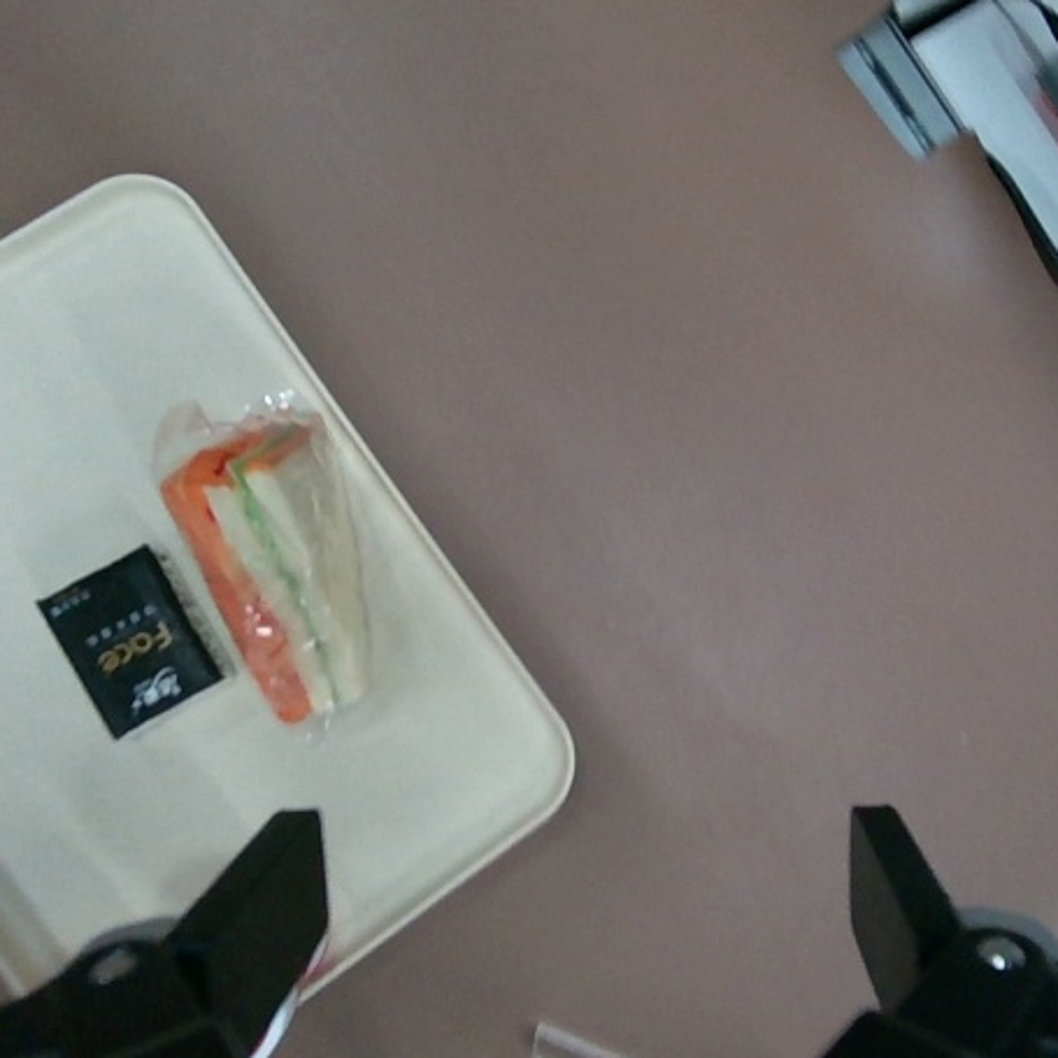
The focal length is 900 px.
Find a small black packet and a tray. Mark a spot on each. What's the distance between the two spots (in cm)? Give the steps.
Small black packet: pixel (126, 635), depth: about 40.0 cm
Tray: pixel (45, 356), depth: about 43.3 cm
Gap across the image: about 14.5 cm
Depth gap = 43.3 - 40.0 = 3.3 cm
Total distance = sqrt(gap across the image^2 + depth gap^2) = sqrt(14.5^2 + 3.3^2) = 14.9 cm
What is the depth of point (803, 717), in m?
0.463
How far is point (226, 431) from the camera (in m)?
0.440
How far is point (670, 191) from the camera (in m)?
0.479
